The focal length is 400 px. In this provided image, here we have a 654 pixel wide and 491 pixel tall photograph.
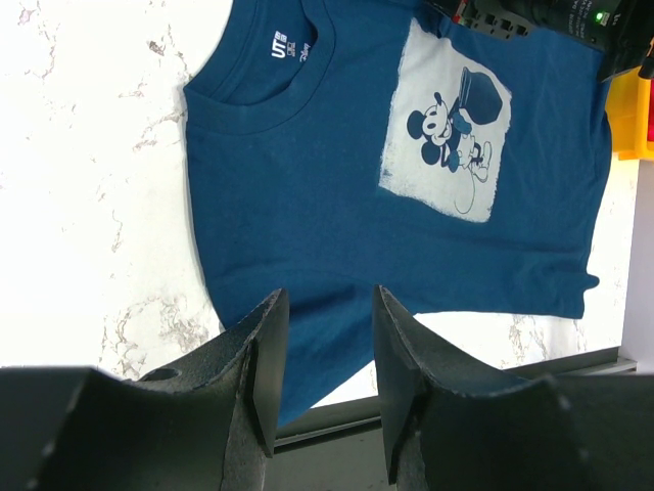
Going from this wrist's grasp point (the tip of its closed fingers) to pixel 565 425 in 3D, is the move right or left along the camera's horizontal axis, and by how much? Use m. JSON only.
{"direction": "right", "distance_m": 0.020}

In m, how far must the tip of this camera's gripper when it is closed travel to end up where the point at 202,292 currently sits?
0.18

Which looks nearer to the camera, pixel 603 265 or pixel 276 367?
pixel 276 367

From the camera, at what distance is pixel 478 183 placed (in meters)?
0.47

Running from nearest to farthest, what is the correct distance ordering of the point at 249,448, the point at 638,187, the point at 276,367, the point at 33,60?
the point at 249,448
the point at 276,367
the point at 33,60
the point at 638,187

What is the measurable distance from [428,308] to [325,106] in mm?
236

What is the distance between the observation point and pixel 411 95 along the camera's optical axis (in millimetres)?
404

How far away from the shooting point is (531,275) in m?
0.54

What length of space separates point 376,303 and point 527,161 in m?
0.48

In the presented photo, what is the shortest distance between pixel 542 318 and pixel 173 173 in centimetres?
52.9

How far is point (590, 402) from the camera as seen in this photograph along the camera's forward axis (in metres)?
0.03

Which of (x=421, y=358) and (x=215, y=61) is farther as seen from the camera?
(x=215, y=61)

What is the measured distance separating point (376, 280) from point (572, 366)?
449 millimetres

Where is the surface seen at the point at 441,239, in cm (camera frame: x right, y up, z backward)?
(12.0, 0.8, -44.2)

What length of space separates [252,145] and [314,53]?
9.9 centimetres

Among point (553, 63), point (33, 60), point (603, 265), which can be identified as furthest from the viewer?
point (603, 265)

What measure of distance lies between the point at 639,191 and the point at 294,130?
74.6 cm

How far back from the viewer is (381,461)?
0.42 meters

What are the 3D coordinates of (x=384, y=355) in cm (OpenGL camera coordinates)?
(1.4, -2.9, -10.7)

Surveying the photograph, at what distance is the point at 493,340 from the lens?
20.19 inches

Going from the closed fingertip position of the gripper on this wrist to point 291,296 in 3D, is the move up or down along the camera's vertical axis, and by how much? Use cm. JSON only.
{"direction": "down", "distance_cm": 2.3}

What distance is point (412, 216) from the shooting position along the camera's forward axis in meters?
0.42

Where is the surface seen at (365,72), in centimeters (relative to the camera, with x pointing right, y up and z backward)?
(3.0, 16.3, -37.1)

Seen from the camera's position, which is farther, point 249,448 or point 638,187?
point 638,187

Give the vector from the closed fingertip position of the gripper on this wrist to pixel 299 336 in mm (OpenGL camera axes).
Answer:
(-26, -57, -191)

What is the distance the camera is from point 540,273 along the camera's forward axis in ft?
1.82

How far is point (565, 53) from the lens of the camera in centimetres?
55.9
